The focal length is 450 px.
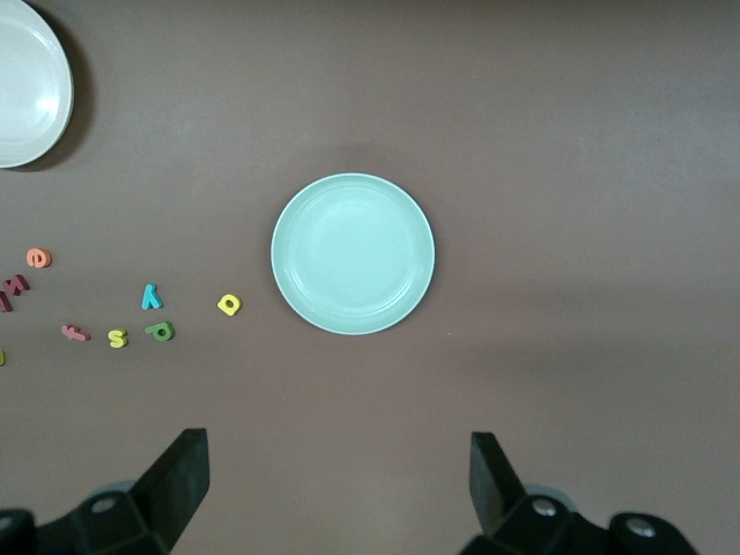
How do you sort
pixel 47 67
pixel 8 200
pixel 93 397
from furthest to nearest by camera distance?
pixel 93 397
pixel 8 200
pixel 47 67

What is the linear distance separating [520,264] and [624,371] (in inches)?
8.03

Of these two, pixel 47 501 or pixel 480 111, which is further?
pixel 47 501

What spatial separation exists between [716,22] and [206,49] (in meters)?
0.590

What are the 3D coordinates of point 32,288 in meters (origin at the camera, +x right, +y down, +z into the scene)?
(-0.454, 0.012, 0.591)

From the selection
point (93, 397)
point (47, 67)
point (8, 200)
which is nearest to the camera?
point (47, 67)

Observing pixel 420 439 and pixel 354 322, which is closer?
pixel 354 322

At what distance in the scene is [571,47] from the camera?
1.693ft

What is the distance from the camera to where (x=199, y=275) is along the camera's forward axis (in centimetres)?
58.1

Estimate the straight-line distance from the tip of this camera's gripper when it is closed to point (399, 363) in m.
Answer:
0.436

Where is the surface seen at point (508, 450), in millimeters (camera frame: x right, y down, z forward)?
(186, 235, 612)

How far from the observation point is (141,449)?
2.072 feet

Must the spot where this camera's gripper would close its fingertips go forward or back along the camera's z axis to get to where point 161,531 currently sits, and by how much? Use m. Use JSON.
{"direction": "back", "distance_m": 0.047}

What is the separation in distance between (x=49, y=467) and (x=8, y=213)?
1.197 feet

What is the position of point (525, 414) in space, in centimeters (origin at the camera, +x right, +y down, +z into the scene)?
(20.6, 18.2, 60.1)

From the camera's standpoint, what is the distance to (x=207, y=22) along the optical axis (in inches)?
20.62

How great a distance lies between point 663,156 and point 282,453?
2.047 ft

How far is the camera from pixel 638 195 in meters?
0.544

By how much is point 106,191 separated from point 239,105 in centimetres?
20.4

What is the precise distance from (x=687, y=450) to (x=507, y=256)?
37.1 centimetres

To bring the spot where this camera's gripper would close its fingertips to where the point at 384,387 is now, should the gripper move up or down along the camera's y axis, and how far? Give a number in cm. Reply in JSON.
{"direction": "down", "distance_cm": 8.6}

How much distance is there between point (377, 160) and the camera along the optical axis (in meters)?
0.547

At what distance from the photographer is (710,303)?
0.566m

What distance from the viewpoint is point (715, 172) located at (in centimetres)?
53.6

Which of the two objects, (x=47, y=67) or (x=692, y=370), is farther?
(x=692, y=370)

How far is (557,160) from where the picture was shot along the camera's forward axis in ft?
1.770

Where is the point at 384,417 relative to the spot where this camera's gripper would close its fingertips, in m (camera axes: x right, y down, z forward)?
(0.026, 0.129, 0.445)
